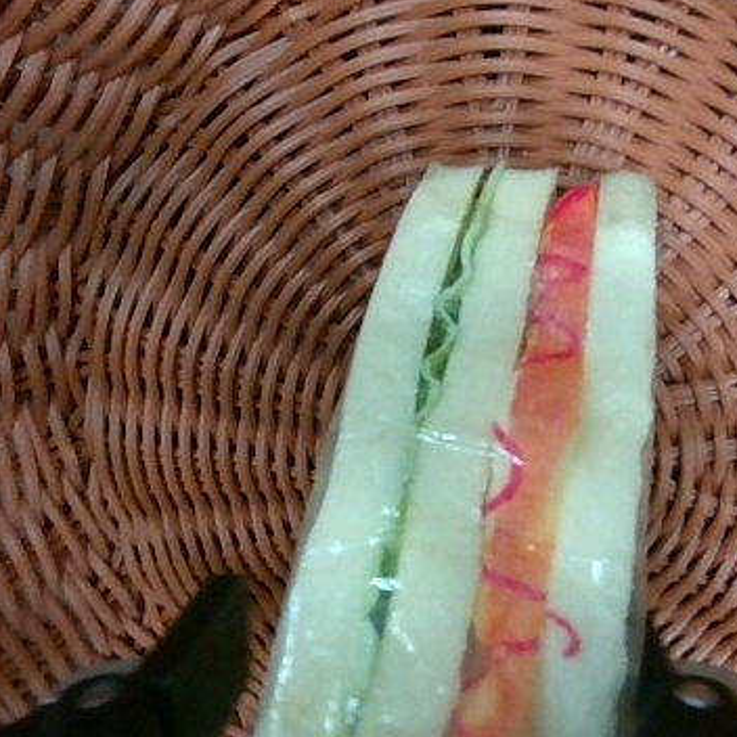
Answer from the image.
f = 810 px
Input: In standard image coordinates, is the x value of the sandwich @ x=482, y=461 less than half the image width?
Output: No.
Input: Should a person facing the camera turn right to look at the reddish-brown woven basket @ x=63, y=252?
Output: Yes.
